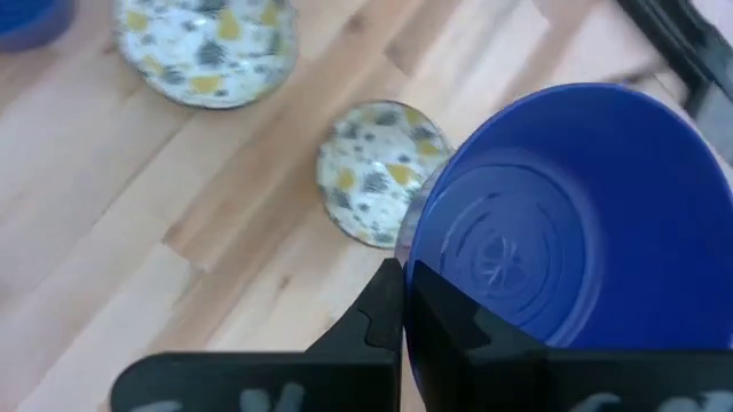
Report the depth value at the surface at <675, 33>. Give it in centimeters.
49.1 centimeters
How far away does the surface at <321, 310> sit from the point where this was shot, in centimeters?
33.2 centimeters
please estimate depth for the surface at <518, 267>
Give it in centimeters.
14.6 centimeters
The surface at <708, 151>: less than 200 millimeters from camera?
yes
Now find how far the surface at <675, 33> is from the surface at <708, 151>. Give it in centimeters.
52.3 centimeters
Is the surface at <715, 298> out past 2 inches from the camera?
yes
